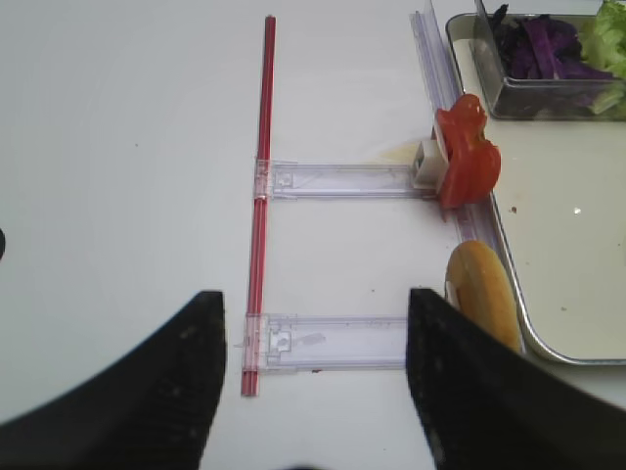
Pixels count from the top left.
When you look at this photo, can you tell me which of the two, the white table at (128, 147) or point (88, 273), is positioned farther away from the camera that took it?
the white table at (128, 147)
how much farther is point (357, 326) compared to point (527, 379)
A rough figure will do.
26 cm
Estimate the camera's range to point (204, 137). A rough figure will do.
43 cm
